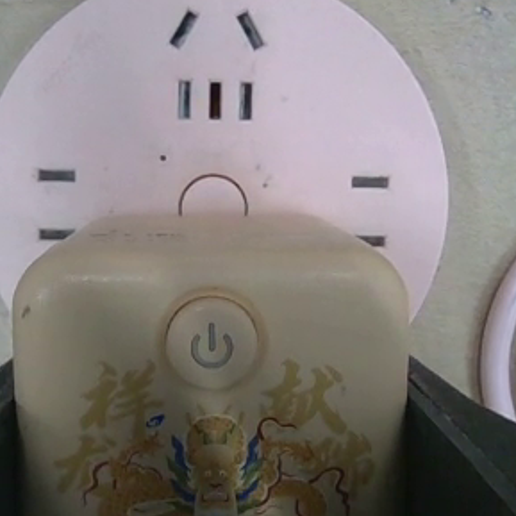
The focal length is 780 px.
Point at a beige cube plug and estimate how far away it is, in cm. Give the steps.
Position in the image: (213, 329)
Edge pixels: (20, 421), (400, 421)
Size in the image = 400 − 20 = 380 px
Actual size ≈ 5.3 cm
Depth = focal length × actual size ÷ size in the image = 780 × 5.3 ÷ 380 = 10.9 cm
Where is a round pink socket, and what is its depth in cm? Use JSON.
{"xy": [213, 97], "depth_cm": 16.1}
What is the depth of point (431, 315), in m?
0.199
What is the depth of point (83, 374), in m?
0.108
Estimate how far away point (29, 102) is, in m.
0.161
